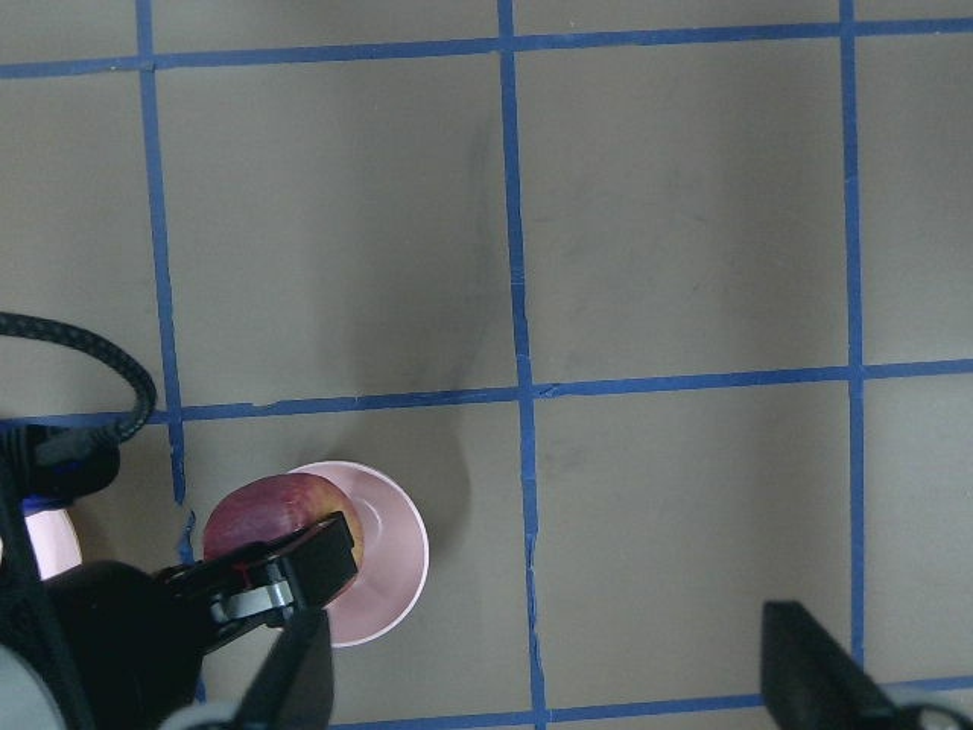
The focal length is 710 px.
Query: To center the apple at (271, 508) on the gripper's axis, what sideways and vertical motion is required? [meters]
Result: It's 0.13 m left and 0.04 m down in the gripper's frame.
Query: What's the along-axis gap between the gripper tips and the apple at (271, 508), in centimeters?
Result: Something like 20 cm.
